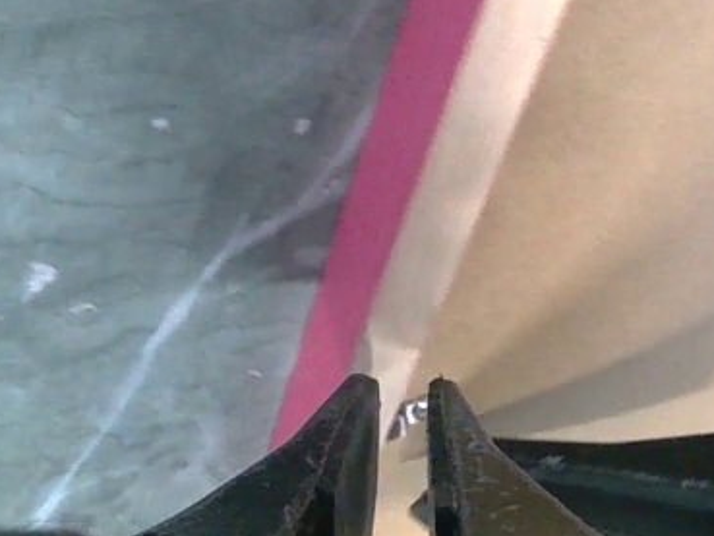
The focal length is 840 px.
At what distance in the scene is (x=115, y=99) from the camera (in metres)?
0.125

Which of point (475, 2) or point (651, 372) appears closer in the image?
point (475, 2)

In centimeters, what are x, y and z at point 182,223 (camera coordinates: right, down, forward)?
(-2.9, -0.7, 14.4)

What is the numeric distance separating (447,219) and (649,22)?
0.161ft

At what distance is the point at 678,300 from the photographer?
20.4 centimetres

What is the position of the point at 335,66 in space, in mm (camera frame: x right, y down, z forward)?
(-3, -32, 135)

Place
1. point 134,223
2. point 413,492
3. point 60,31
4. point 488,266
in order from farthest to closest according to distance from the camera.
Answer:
1. point 413,492
2. point 488,266
3. point 134,223
4. point 60,31

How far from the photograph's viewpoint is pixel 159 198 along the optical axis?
0.139 meters

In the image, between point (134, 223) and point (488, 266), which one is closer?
point (134, 223)

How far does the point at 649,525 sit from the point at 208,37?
4.99 inches

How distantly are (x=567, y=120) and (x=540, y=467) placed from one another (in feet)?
0.241

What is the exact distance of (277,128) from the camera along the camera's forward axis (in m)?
0.139

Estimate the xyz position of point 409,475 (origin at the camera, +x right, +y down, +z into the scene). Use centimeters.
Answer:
(1.4, 5.3, 21.2)

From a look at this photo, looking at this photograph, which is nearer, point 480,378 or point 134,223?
point 134,223

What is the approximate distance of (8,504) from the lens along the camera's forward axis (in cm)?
17.1

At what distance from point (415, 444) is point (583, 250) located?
0.205 ft

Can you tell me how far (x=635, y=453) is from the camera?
0.168 metres

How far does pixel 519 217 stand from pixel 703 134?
1.69 inches

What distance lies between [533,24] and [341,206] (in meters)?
0.048

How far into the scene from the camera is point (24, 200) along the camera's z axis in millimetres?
130

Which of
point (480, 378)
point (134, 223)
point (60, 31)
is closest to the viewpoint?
point (60, 31)

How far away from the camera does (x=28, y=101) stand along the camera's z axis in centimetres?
12.1

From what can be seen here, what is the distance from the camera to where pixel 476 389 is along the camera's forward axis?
0.652ft
